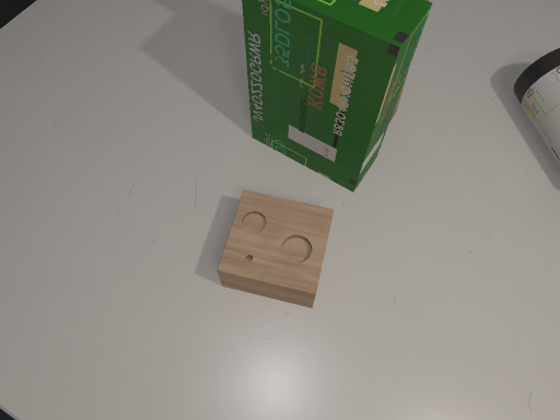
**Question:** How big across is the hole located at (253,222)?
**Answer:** ~1.7 centimeters.

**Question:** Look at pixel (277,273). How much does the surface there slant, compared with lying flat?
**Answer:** ~0°.

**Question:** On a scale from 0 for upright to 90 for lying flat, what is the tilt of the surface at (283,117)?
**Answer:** ~0°.

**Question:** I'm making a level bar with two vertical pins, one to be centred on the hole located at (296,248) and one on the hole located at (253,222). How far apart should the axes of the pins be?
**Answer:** ~3.4 centimeters.

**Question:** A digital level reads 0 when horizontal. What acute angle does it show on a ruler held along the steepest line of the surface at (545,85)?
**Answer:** ~61°.

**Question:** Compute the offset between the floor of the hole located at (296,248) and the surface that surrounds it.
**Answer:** ~0.5 centimeters.

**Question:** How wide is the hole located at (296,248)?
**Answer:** ~2.0 centimeters.

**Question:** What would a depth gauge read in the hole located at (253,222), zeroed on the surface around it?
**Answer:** ~0.4 centimeters.

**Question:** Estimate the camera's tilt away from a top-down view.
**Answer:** ~28°.

